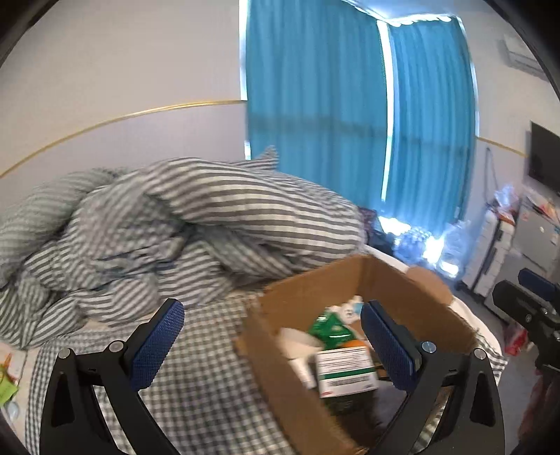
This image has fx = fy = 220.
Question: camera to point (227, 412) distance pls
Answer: around 26.9 cm

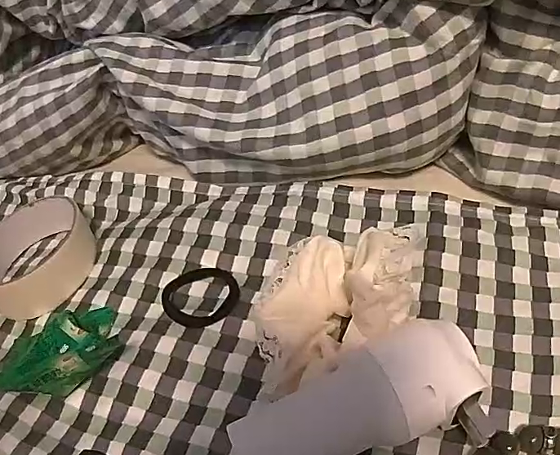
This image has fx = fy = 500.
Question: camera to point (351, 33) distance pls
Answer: around 28.8 cm

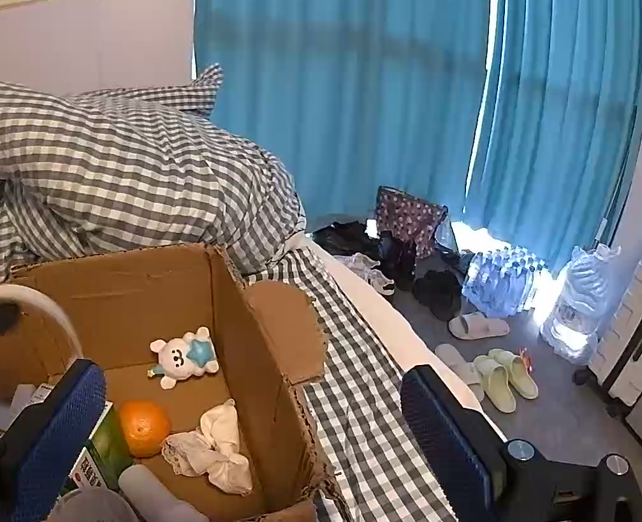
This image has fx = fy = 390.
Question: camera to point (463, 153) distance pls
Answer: around 211.5 cm

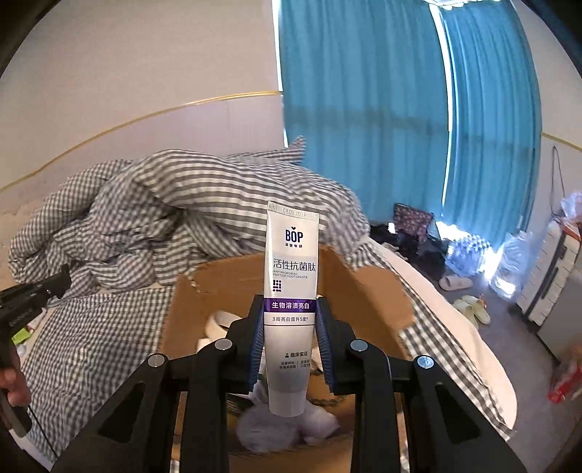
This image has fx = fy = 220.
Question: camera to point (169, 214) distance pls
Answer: around 51.5 cm

